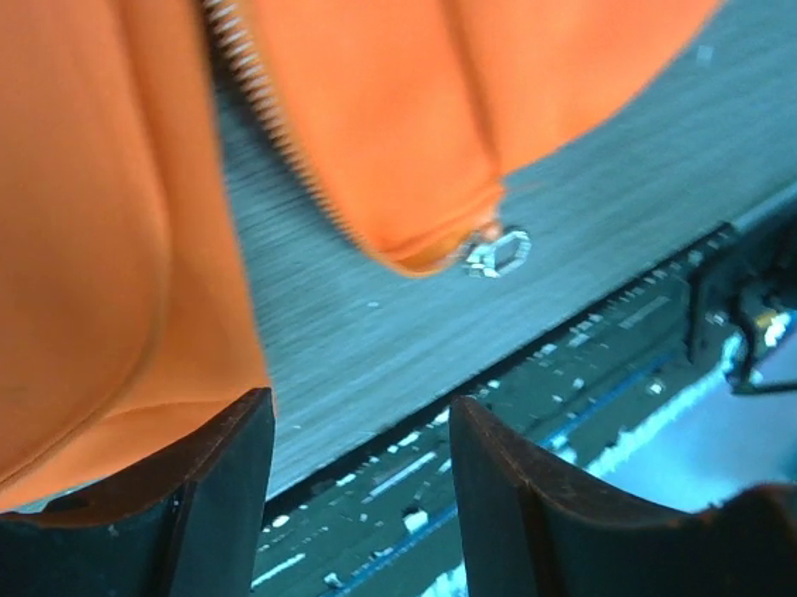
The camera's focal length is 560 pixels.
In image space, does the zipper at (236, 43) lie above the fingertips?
Yes
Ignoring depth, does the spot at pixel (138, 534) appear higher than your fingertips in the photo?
No
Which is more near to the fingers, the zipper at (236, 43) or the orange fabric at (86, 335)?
The orange fabric
